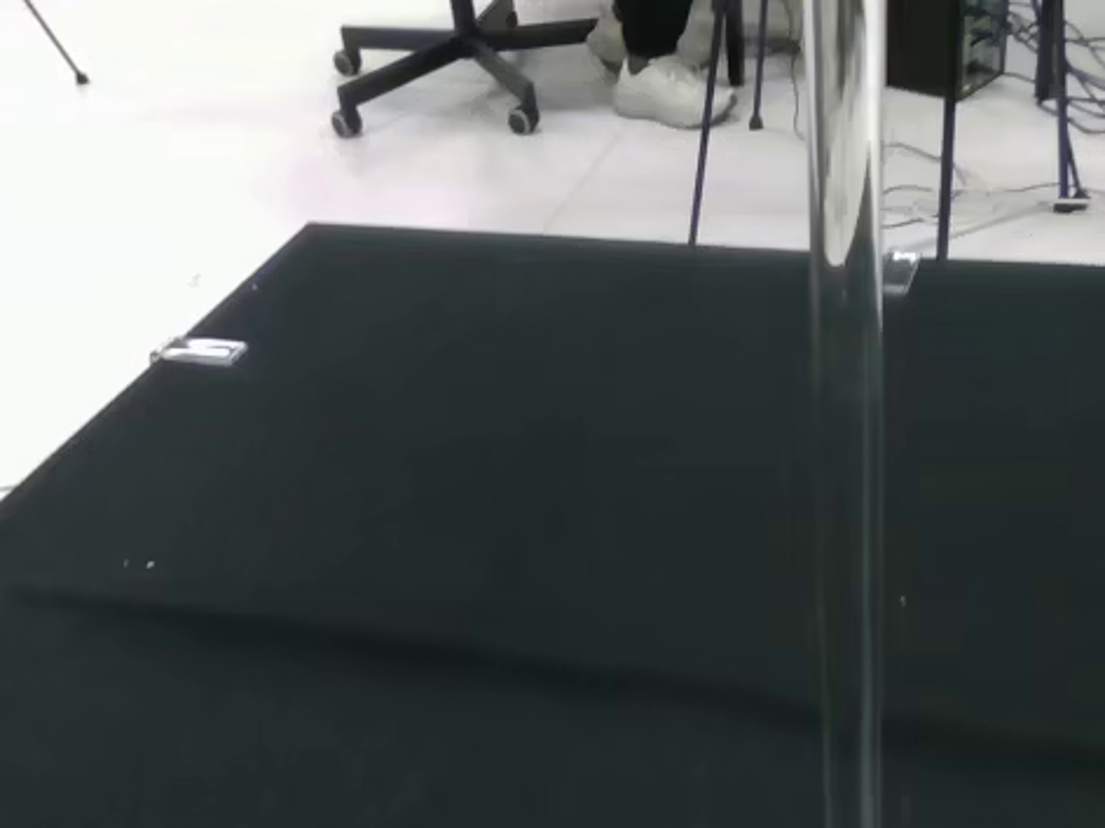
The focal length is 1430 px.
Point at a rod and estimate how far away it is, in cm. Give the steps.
Pixel: (855, 660)
Opposite edges: (815, 533), (881, 533)
Size in pixels = 881 - 815 = 66 px
Real size ≈ 2.5 cm
Distance from the camera = focal length · real size / size in pixels = 1430 · 2.5 / 66 = 54.2 cm
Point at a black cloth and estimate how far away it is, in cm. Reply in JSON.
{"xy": [345, 737], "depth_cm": 48.7}
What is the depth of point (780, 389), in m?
0.641
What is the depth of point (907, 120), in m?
2.591
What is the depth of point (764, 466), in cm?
59.3
